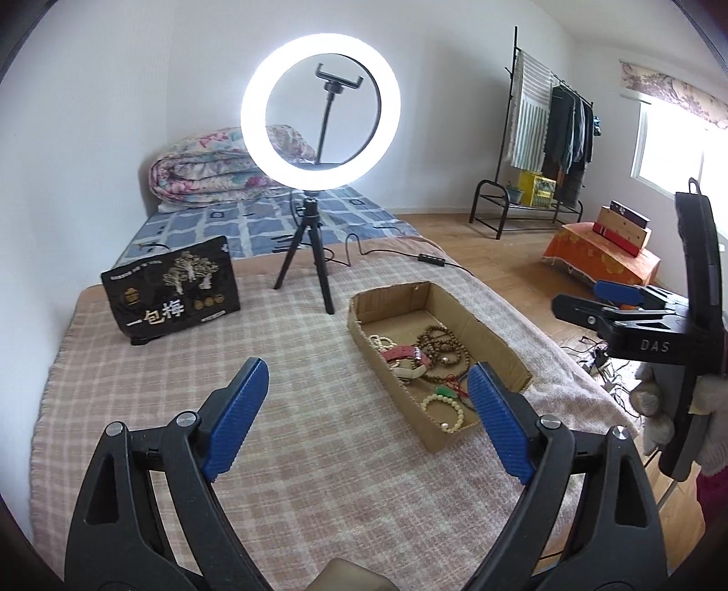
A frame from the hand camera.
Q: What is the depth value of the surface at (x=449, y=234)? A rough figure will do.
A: about 183 centimeters
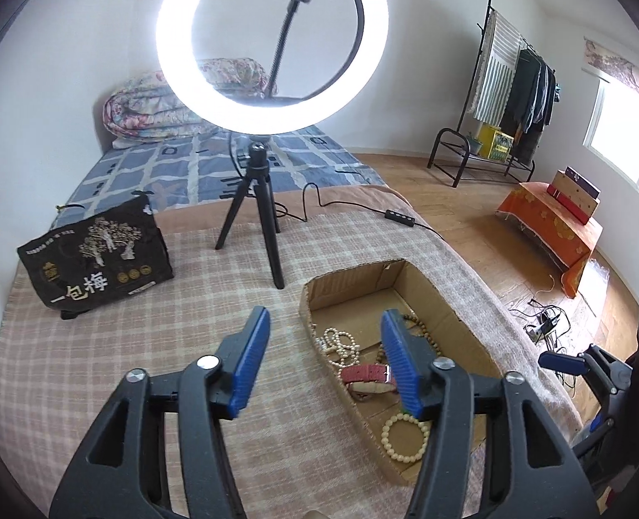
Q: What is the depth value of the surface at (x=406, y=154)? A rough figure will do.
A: about 199 centimeters
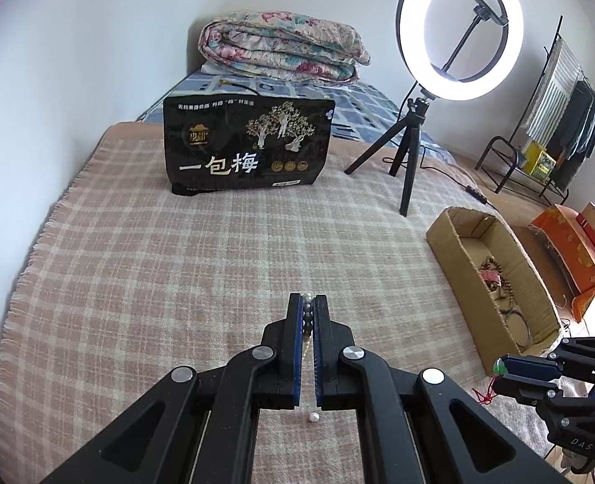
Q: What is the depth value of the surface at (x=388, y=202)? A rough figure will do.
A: about 44 centimeters
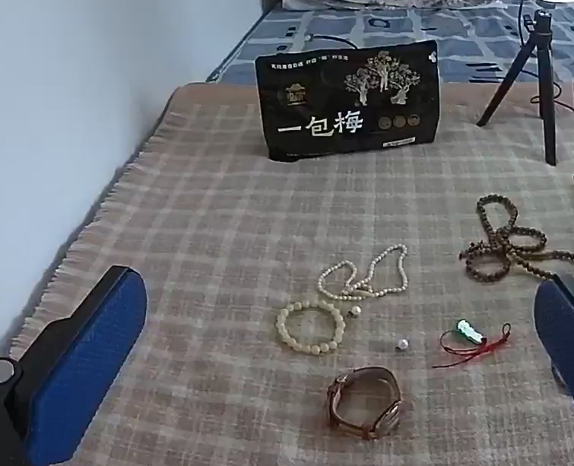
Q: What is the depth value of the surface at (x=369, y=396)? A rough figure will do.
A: about 35 centimeters
